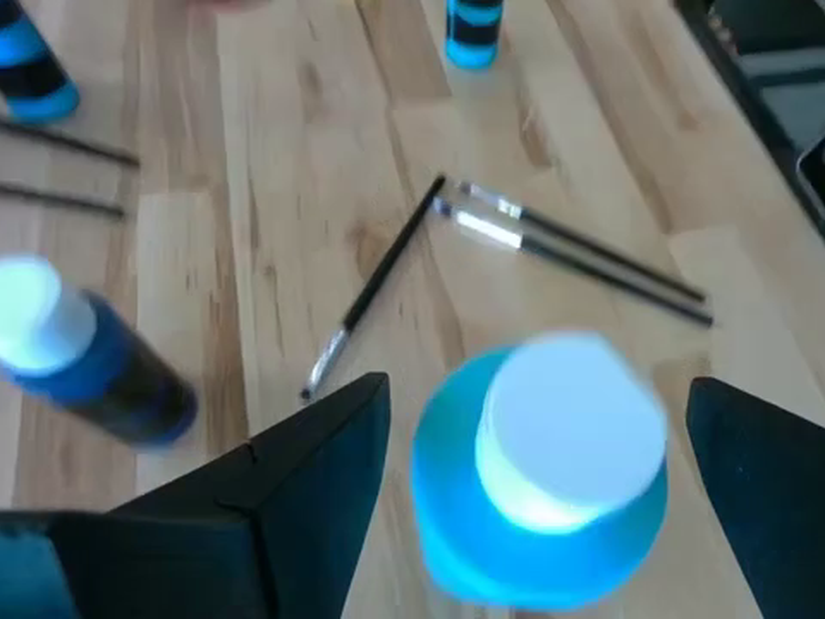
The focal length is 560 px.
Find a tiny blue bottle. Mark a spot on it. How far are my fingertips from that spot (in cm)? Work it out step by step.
Where the fingertips would meet: at (543, 412), depth ≈ 11.0 cm
Tiny blue bottle: at (62, 346), depth ≈ 15.6 cm
Forward = object depth - fingertip depth = 15.6 - 11.0 = 4.6 cm
Right of the fingertips ≈ -13.1 cm
Down from the fingertips ≈ -1.0 cm
Straight-line distance = √(forward² + right² + down²) = √(4.6² + (-13.1)² + (-1.0)²) = 13.9 cm
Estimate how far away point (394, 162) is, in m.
0.312
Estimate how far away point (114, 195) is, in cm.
28.3
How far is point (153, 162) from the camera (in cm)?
29.4
